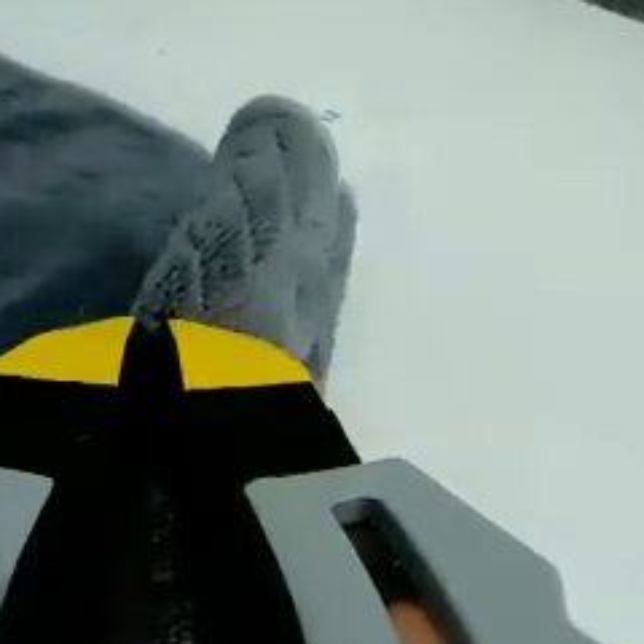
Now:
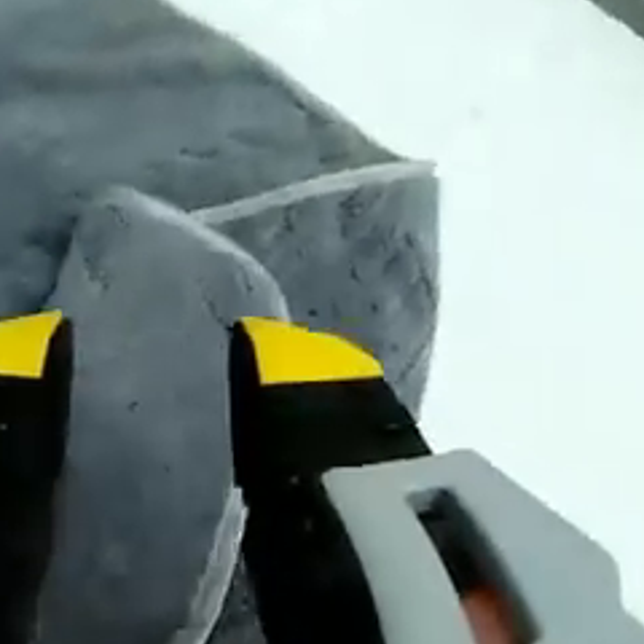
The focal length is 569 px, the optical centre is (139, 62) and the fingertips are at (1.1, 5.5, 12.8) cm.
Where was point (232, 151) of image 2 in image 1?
[78, 185]
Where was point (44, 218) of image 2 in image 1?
out of view
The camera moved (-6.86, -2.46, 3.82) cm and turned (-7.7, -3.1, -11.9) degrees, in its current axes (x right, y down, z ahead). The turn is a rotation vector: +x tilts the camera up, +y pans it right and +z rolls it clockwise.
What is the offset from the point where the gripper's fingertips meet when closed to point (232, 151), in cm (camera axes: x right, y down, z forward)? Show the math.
In image 1: (78, 185)
Lens distortion: small
Without the rotation = (78, 185) rotated by (7.7, 3.1, 11.9) degrees = (94, 95)
Disparity in x = 94 - 232 = -138 px
Pixels from centre = 94 - 139 = -45 px
Depth = (focal length * move right - pixels from centre * move ahead) / disparity = (569 * (-6.86) - (-45) * 3.82) / (-138) = (-3903.34 - (-171.9)) / (-138) = -3731.44 / (-138) = 27.0 cm
Right of the camera = (x - centre x) * depth / focal length = (232 - 139) * 27.0 / 569 = 4.4 cm
Down from the camera = (y - centre y) * depth / focal length = (151 - 62) * 27.0 / 569 = 4.2 cm
From the fingertips = (right, down, depth) - fingertips = (4.4, 4.2, 27.0) - (1.1, 5.5, 12.8) = (3.3, -1.3, 14.2) cm
Between the fingers? no
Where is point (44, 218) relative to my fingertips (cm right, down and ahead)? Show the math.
In image 1: out of view, so can't triangulate
Estimated depth ~ 22.7 cm
Right of the camera ~ -3.9 cm
Down from the camera ~ 6.4 cm
From the fingertips = (right, down, depth) - fingertips = (-3.9, 6.4, 22.7) - (1.1, 5.5, 12.8) = (-5.0, 0.9, 9.9) cm
Between the fingers? no
